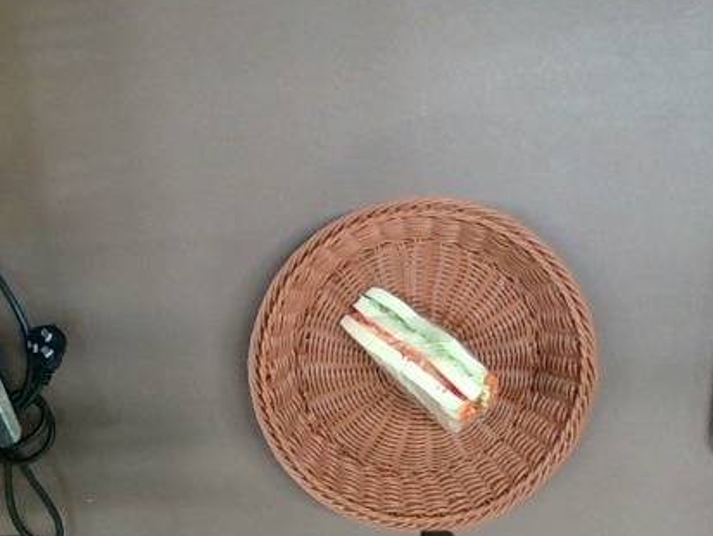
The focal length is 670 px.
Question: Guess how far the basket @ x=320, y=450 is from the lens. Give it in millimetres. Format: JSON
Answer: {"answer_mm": 603}

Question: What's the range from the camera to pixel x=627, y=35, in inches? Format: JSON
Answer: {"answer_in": 23.3}

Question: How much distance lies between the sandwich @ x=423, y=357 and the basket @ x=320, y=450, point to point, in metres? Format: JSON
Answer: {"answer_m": 0.151}

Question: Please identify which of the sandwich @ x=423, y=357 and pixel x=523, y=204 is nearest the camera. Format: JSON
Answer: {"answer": "sandwich @ x=423, y=357"}

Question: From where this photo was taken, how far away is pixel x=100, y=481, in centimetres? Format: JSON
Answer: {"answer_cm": 63.3}

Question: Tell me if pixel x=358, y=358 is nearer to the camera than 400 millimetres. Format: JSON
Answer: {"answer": false}

